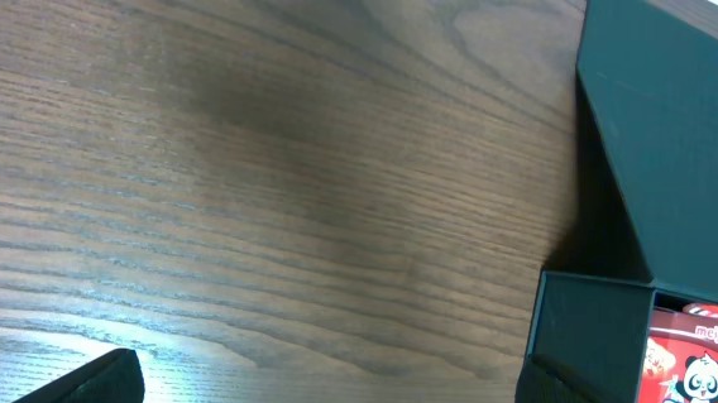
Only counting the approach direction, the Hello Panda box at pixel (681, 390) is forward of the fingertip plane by 0.102 metres.
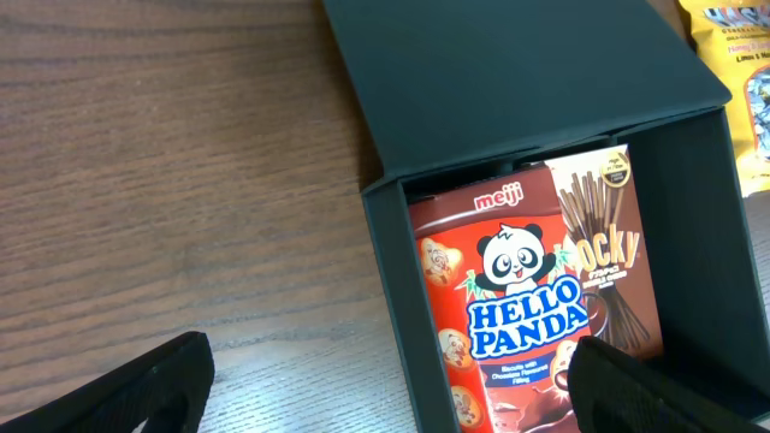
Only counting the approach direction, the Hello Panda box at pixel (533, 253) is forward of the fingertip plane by 0.083 metres.
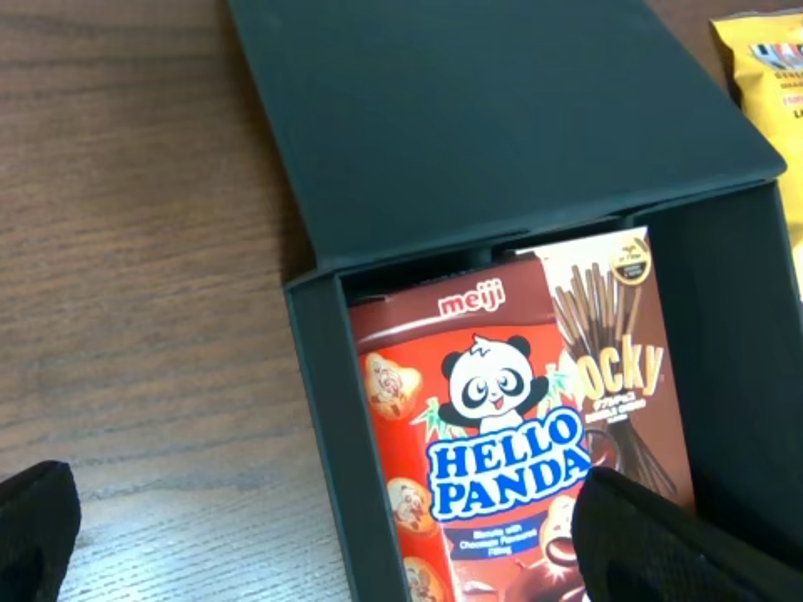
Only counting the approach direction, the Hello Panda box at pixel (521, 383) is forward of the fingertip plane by 0.082 metres.
